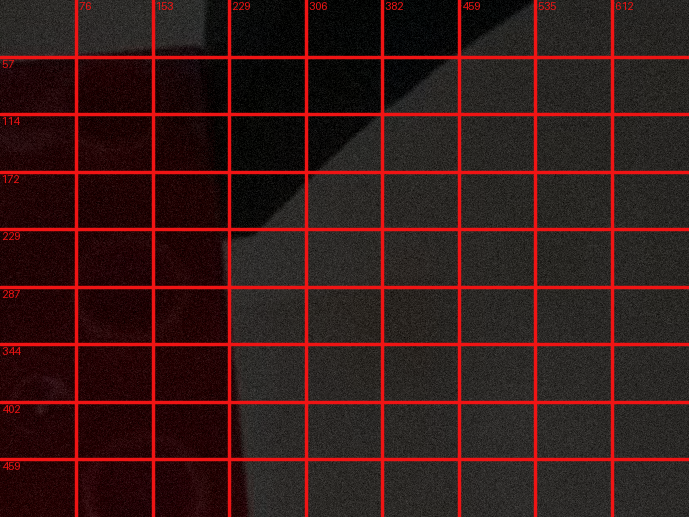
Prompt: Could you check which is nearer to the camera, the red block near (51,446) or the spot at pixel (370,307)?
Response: the red block near (51,446)

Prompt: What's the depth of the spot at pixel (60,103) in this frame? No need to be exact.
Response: ~9 centimetres

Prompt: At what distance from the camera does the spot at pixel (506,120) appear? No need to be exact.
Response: ~22 centimetres

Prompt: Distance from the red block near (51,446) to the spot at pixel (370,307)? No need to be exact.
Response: ~15 centimetres

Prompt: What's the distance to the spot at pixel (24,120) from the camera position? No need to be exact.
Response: ~8 centimetres

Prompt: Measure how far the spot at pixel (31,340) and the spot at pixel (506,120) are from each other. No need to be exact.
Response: ~16 centimetres

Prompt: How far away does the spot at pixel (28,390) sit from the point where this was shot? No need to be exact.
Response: ~8 centimetres

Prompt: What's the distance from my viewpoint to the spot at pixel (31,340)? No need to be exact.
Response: ~8 centimetres

